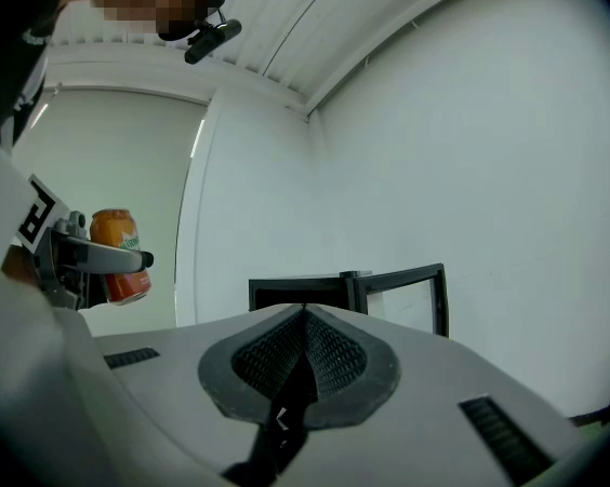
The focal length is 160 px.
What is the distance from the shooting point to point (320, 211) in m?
1.372

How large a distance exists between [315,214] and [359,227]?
39.5 cm

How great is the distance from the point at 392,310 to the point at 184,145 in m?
1.643

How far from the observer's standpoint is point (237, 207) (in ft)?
3.254

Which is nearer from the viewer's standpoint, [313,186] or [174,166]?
[174,166]

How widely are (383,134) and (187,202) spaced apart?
1364 mm

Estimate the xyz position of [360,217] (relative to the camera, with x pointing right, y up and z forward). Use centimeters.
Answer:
(39.9, 18.2, 112.3)

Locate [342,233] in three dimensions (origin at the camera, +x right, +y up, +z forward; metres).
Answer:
(0.290, 0.074, 1.250)

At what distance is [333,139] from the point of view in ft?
4.276

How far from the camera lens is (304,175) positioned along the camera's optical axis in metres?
1.355

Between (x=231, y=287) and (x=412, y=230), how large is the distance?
3.618 ft

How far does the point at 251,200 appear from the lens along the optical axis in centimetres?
105.2

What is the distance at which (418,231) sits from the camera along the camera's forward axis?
0.826 metres

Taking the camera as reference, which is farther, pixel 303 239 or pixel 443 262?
pixel 303 239

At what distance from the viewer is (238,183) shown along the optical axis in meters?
1.018

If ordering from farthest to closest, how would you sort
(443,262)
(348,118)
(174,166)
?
(348,118) > (174,166) > (443,262)

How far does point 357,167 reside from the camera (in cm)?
113.1

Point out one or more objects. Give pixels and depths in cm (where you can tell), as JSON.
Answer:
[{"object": "can", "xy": [115, 230]}, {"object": "fridge", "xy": [314, 289], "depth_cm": 45.6}]
